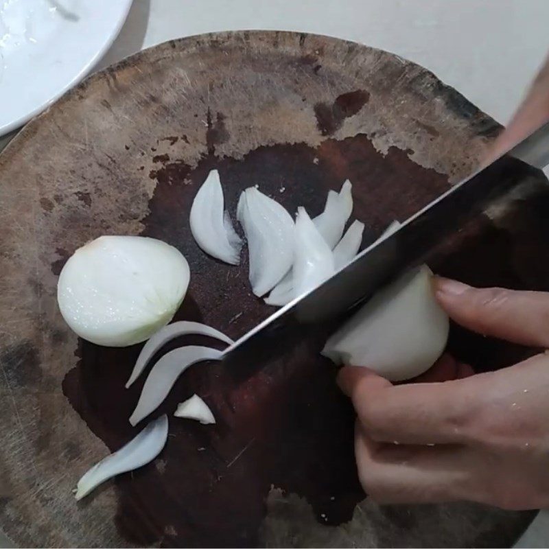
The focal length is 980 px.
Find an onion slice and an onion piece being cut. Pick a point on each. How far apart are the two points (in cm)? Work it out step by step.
Onion slice: pixel (265, 239), depth ≈ 54.7 cm
Onion piece being cut: pixel (121, 288), depth ≈ 51.6 cm
Gap in the image plane ≈ 8.0 cm
Depth gap = 54.7 - 51.6 = 3.1 cm
Distance = sqrt(gap in the image plane^2 + depth gap^2) = sqrt(8.0^2 + 3.1^2) = 8.6 cm
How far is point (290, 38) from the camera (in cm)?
57.1
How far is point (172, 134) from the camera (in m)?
0.56
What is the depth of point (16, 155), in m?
0.55
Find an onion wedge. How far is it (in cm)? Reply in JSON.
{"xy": [394, 329], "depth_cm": 52.3}
